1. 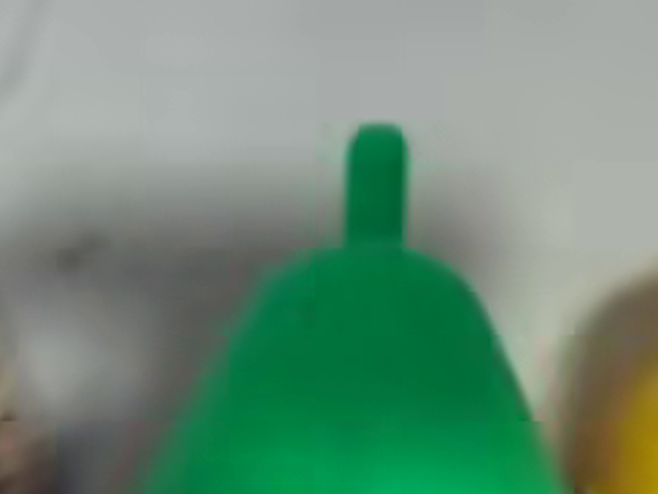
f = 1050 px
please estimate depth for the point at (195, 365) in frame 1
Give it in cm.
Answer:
34.0 cm
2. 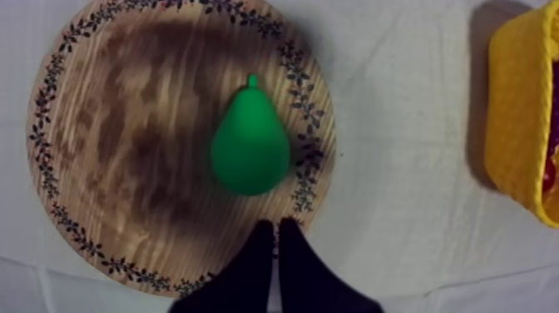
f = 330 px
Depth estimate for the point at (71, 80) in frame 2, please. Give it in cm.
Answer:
24.7 cm
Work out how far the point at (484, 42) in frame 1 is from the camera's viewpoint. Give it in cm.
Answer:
37.3 cm
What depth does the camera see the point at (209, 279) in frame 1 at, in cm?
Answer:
34.6 cm
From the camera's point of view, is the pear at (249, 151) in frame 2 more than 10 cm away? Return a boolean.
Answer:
True
